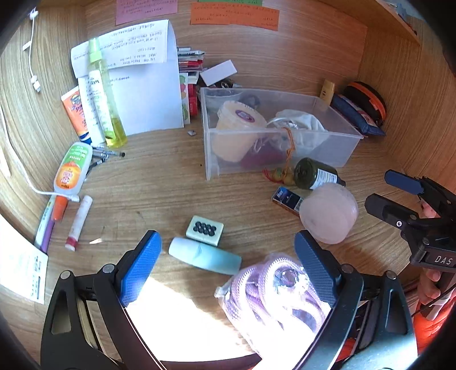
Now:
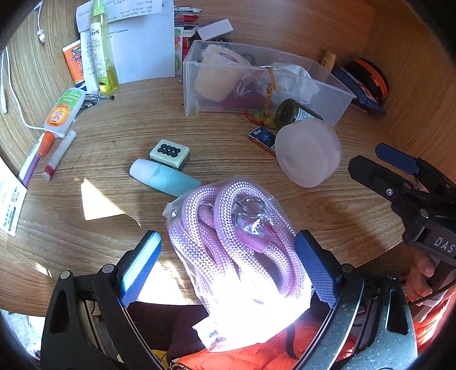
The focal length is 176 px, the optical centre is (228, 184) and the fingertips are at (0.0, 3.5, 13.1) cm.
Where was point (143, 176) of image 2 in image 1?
[185, 257]
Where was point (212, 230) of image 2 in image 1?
[258, 300]
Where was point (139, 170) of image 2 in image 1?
[180, 250]
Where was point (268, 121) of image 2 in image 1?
[288, 179]
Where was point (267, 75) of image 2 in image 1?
[285, 134]
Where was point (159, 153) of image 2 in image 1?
[196, 232]
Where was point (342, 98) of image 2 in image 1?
[350, 142]
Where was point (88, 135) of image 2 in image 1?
[107, 202]
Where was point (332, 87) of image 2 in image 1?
[342, 134]
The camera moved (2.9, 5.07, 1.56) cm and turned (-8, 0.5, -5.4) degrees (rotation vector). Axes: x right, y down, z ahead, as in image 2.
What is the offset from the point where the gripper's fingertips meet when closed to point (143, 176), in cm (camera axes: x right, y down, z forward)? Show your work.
Match in image 1: (185, 257)
Lens distortion: too large to triangulate
Depth: about 14.5 cm
Right of the camera: about -7.6 cm
Down from the camera: about -0.7 cm
Offset = (right, down, depth) - fingertips = (-7.6, -0.7, 14.5) - (0.0, 3.5, 13.1) = (-7.6, -4.2, 1.4) cm
Would closing now pinch that exact spot? no
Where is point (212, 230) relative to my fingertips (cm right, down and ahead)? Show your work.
Match in image 1: (258, 300)
Lens distortion: too large to triangulate
Depth: about 11.2 cm
Right of the camera = (x - centre x) * depth / focal length = (212 - 228) * 11.2 / 176 = -1.0 cm
Down from the camera = (y - centre y) * depth / focal length = (230 - 184) * 11.2 / 176 = 2.9 cm
Offset = (right, down, depth) - fingertips = (-1.0, 2.9, 11.2) - (0.0, 3.5, 13.1) = (-1.0, -0.6, -1.9) cm
Would closing now pinch that exact spot? yes
